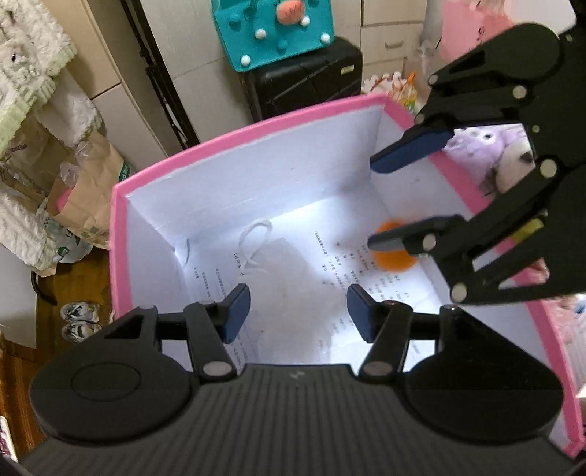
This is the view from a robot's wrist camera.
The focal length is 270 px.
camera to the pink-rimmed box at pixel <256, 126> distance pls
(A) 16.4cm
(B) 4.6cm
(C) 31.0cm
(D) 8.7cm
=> A
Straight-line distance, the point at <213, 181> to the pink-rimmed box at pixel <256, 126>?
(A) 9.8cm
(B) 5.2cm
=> B
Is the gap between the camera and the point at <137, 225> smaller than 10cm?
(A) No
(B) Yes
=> A
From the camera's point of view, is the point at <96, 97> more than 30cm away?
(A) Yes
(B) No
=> A
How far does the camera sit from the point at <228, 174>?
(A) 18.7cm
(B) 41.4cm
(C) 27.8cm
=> A
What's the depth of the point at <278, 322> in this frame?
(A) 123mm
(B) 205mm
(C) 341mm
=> B
